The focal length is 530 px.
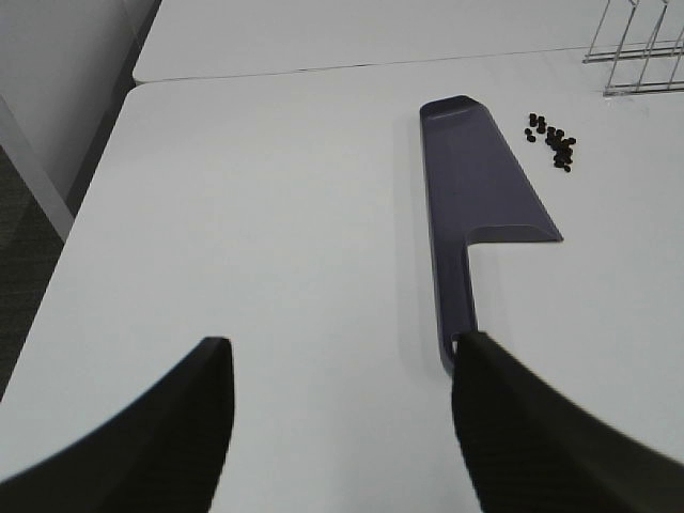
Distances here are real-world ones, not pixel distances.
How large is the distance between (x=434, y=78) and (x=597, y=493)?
0.593m

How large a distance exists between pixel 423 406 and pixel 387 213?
0.182 metres

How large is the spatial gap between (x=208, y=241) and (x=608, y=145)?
39.6 cm

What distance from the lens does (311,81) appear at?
622 mm

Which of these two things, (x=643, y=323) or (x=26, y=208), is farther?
(x=26, y=208)

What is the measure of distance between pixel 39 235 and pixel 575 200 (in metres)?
1.225

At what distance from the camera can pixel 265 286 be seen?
0.435 m

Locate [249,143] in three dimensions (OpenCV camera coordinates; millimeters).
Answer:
(-95, -94, 555)

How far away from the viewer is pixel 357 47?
0.665m

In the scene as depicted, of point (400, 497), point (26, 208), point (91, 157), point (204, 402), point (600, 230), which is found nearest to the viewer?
point (204, 402)

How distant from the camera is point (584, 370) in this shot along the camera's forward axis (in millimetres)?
374

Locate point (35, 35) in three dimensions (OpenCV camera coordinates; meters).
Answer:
(-0.297, -0.193, 0.520)

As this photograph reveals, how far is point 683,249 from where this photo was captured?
0.437 m

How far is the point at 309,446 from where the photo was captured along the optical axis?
13.76 inches

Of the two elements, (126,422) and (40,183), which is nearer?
(126,422)

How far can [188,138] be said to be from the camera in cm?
56.6

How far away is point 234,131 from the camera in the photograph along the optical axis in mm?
569
